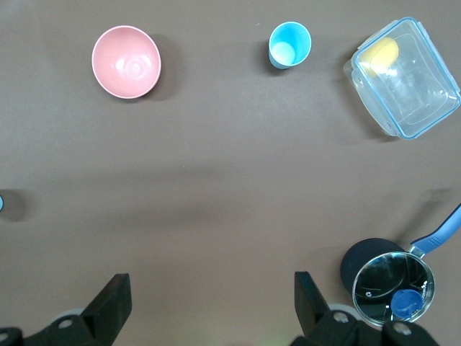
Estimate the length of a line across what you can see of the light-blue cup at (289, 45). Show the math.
Actual span ≈ 9.2 cm
Endpoints: (289, 21), (289, 66)
Span in the image = 66 − 21 = 45 px
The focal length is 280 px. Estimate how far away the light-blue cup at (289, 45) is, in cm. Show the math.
Depth = focal length × actual span ÷ span in the image = 280 × 9.2 ÷ 45 = 57.2 cm
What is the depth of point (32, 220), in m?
0.646
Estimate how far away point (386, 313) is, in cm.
58.5
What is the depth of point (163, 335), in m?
0.694
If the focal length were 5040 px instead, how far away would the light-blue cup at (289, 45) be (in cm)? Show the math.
Depth = focal length × actual span ÷ span in the image = 5040 × 9.2 ÷ 45 = 1030.4 cm
